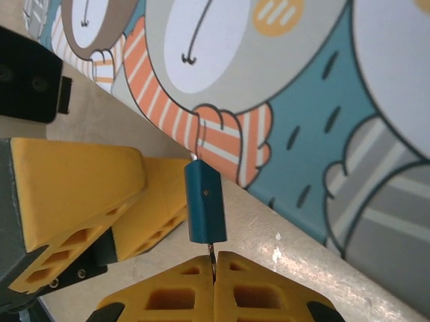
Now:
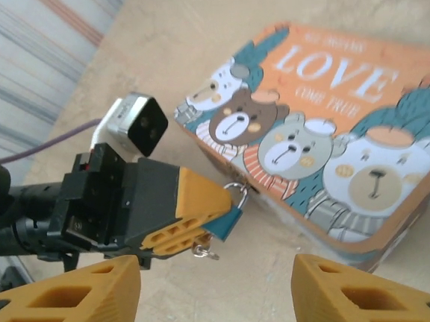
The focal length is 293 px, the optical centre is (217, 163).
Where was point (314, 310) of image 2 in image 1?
on the gripper
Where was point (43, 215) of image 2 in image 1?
out of view
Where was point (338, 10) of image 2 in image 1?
out of view
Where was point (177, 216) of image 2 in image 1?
moved
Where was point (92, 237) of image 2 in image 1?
moved
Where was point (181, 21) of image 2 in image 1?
out of view
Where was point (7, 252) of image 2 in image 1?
moved
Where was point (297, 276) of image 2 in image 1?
on the gripper
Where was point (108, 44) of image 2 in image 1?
out of view
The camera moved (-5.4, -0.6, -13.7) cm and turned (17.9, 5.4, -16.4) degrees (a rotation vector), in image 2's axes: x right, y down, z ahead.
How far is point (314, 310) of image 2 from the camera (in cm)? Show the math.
In image 1: it moves with the camera, so can't triangulate
Depth by eye ≈ 7.6 cm
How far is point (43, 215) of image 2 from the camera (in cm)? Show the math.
In image 1: out of view, so can't triangulate
Depth by eye ≈ 18.9 cm
